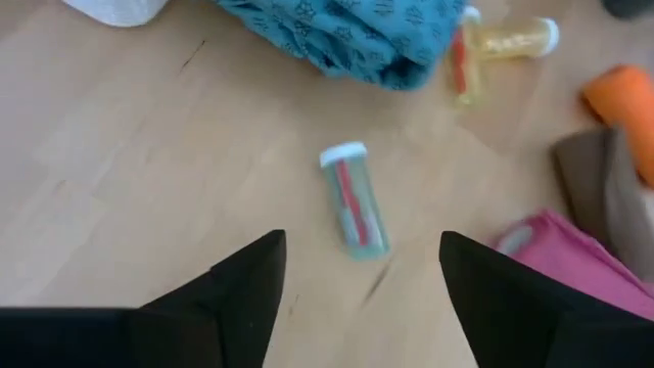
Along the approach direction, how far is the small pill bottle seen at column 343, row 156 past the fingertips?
98 mm
